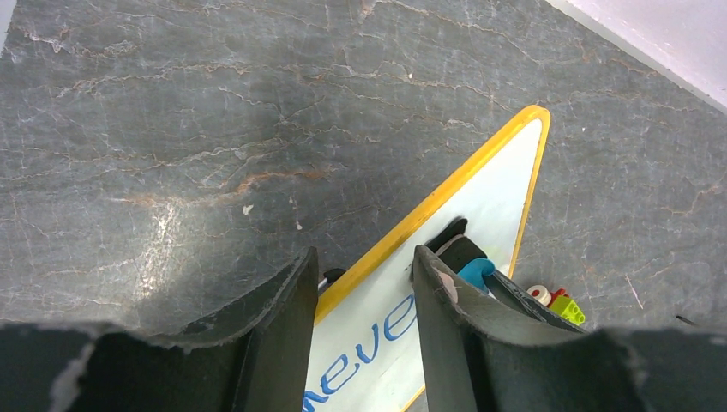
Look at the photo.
By my estimate, the grey worktop @ (213, 129) is 306mm from the camera.
By my estimate, the spot at (211, 199) is 308mm from the camera.
By my estimate, the spot at (434, 106) is 383mm from the camera.
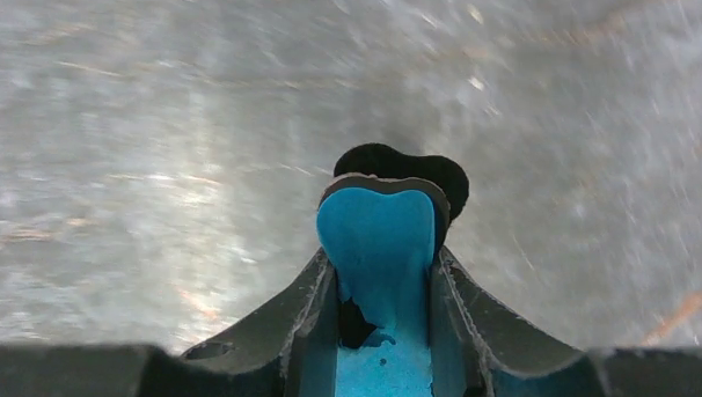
By my estimate, the blue eraser @ (380, 230) is 123mm from the camera.
By my estimate, the spot at (385, 365) is 130mm from the camera.
By my estimate, the spot at (126, 337) is 194mm from the camera.
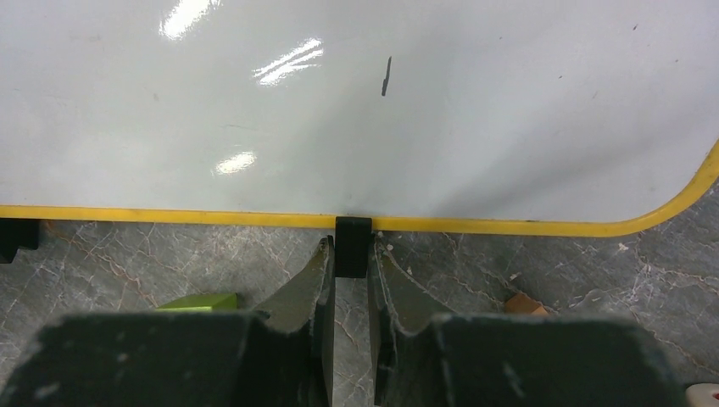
By my estimate, the clip @ (353, 242) is 145mm from the camera.
By my estimate, the spot at (74, 39) is 158mm from the camera.
By my estimate, the spot at (315, 114) is 153mm from the camera.
